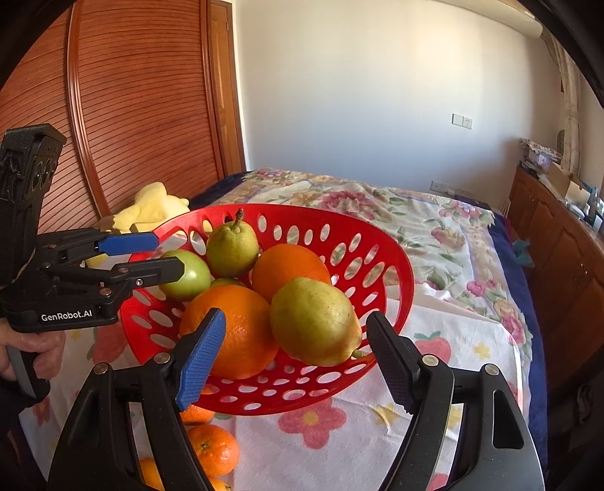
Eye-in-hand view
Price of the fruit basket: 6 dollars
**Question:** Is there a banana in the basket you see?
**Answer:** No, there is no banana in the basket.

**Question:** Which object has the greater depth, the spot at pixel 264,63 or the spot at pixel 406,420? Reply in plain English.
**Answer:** Between the spot at pixel 264,63 and the spot at pixel 406,420, the more distant from the lens is the spot at pixel 264,63.

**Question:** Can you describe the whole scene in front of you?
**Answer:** I see a bedroom with a bed spread with patterned cloths, and a red basket of fruit held up over it by a hand-held gripper on the left. A few small orange fruits lie below the basket, and a yellow plush toy sits behind it. There is reddish-brown slatted woodwork on the left, a plain pale wall at the back and a wooden cabinet on the right.

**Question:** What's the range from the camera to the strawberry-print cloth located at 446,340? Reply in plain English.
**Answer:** In camera coordinates, the strawberry-print cloth located at 446,340 has a depth of 20.9 centimetres.

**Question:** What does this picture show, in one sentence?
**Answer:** A red basket with holes, holding several pieces of fruit, is tilted toward the camera above a bed with a flowery cover, with black grippers around it.

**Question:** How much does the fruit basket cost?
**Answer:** 6 dollars

